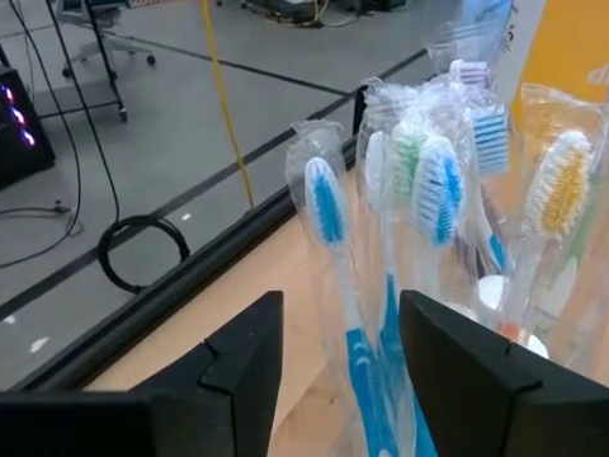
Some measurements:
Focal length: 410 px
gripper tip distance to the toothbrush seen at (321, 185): 1.5 in
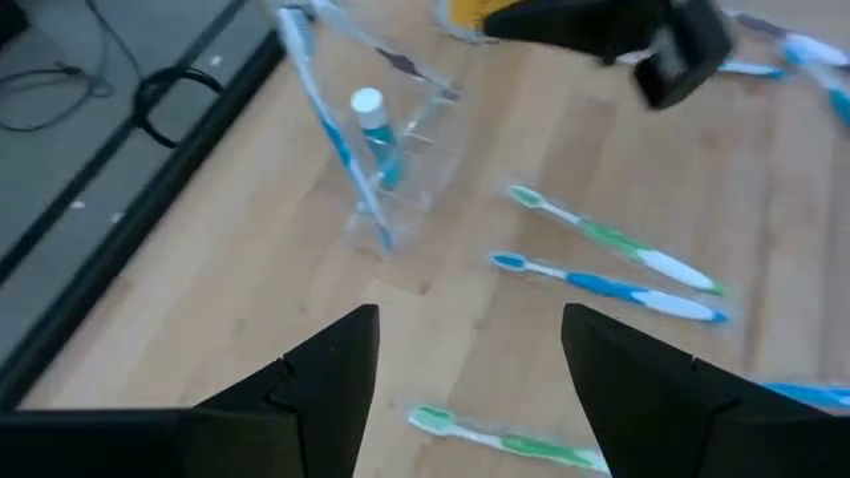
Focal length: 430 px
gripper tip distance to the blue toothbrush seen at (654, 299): 10.6 in
